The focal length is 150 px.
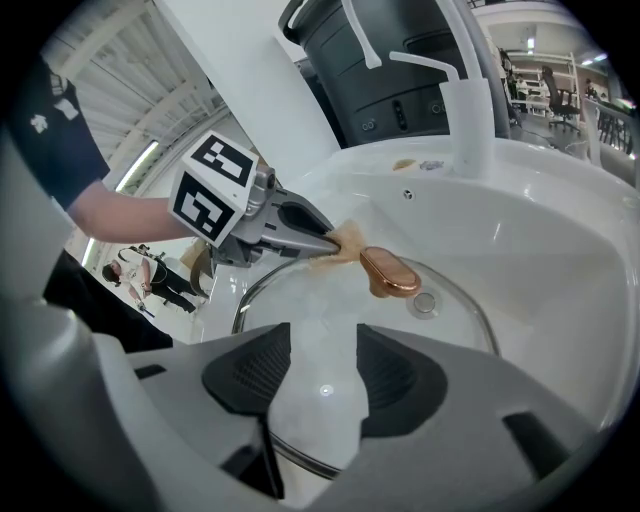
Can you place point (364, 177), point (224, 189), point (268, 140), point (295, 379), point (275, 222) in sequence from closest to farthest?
point (224, 189), point (275, 222), point (295, 379), point (364, 177), point (268, 140)

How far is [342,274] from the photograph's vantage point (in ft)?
1.047

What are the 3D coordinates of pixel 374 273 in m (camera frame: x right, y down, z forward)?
(0.047, 0.022, 0.138)

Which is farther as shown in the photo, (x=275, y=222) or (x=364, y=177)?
(x=364, y=177)

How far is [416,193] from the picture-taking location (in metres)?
0.213

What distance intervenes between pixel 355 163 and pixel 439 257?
0.957ft

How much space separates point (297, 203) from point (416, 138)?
272 millimetres

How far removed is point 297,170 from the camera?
514mm

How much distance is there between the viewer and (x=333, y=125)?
485 mm

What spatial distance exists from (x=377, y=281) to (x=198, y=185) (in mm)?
166

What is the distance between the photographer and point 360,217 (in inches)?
13.02

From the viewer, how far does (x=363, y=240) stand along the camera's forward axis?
0.191 m

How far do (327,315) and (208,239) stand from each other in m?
0.241

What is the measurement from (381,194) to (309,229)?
0.577 ft

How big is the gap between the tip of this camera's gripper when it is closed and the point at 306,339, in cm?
20.0

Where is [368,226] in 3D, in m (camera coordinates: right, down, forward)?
(0.101, -0.056, 0.338)

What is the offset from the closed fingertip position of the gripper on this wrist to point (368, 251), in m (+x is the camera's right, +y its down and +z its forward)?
(0.054, -0.052, 0.050)

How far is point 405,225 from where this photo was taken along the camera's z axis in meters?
0.269

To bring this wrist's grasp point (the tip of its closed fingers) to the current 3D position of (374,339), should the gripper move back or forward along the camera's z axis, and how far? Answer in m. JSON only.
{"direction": "back", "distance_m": 0.037}

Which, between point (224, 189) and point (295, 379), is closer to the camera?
point (224, 189)

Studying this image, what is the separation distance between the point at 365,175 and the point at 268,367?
0.341 m

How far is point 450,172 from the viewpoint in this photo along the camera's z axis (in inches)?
6.28

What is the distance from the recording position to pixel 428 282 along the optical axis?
24.3cm

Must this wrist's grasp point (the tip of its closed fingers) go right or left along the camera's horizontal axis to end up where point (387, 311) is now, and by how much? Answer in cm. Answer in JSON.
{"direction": "right", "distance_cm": 11.9}

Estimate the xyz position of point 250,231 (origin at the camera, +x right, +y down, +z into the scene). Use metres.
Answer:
(-0.071, -0.019, 0.137)

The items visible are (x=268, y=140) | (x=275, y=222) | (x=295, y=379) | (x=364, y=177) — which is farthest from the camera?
(x=268, y=140)
